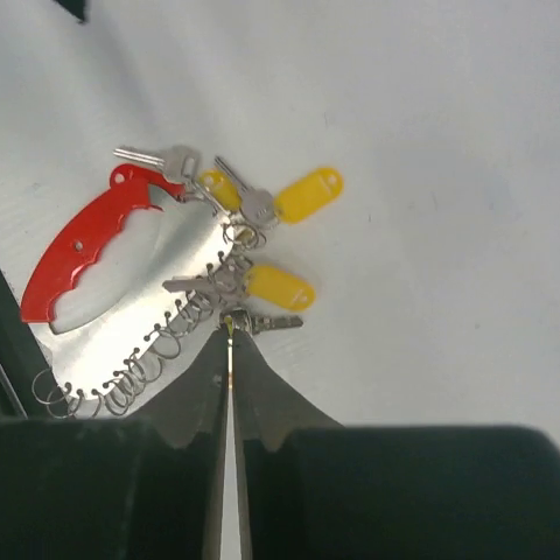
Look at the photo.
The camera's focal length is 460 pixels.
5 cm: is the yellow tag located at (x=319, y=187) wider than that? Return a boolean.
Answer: false
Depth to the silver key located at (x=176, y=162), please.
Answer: 28.2 cm
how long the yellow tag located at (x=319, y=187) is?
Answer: 4.7 cm
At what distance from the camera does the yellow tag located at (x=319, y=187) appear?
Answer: 28.4 cm
